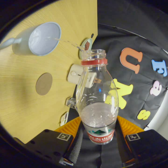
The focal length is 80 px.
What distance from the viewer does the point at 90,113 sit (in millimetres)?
91

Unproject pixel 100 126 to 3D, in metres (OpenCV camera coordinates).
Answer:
(0.020, 0.069, 0.089)

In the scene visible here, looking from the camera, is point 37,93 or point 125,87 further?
point 125,87

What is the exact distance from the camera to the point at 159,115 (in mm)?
795

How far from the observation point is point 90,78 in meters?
0.09

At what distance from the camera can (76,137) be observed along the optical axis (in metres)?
0.07

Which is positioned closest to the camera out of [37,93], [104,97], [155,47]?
[104,97]

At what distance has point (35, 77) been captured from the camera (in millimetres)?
234

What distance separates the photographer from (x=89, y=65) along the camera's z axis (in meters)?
0.09

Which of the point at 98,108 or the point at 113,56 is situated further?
the point at 113,56

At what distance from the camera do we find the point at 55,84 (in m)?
0.38

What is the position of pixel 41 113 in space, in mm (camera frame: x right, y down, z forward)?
(-209, 151, 289)

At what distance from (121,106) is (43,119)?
85.1 centimetres

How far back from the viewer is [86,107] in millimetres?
92

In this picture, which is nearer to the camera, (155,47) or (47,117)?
(47,117)

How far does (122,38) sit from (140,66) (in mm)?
467

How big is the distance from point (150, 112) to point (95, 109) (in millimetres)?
1330

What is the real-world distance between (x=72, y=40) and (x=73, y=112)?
828mm

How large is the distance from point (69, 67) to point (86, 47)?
0.26m

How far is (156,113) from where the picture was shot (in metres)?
0.80

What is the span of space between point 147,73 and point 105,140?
1.05 metres

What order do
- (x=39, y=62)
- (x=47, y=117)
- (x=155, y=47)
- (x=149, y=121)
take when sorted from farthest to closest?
(x=149, y=121)
(x=155, y=47)
(x=47, y=117)
(x=39, y=62)

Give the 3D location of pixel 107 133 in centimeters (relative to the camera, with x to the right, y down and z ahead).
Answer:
(3.3, 9.1, 9.4)
